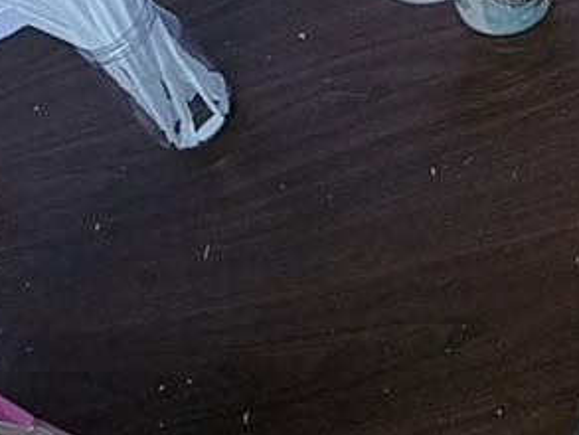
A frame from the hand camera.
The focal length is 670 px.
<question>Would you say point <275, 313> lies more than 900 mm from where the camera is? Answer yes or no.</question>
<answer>No</answer>
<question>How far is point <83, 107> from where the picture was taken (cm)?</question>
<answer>About 59.4 cm</answer>
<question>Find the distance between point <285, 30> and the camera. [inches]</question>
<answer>About 21.1 in</answer>
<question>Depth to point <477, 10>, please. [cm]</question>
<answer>About 43.6 cm</answer>
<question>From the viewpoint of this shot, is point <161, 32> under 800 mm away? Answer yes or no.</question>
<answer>Yes</answer>
